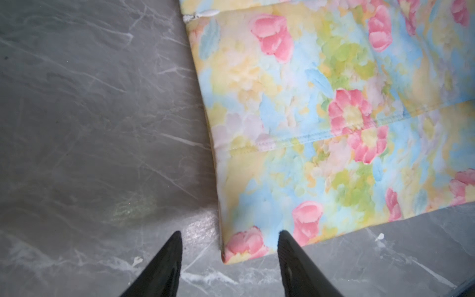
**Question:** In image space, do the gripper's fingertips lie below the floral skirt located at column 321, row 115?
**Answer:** yes

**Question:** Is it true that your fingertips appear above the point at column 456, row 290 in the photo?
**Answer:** yes

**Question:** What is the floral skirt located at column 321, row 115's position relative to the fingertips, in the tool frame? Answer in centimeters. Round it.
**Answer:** right 7, then up 5, then forward 6

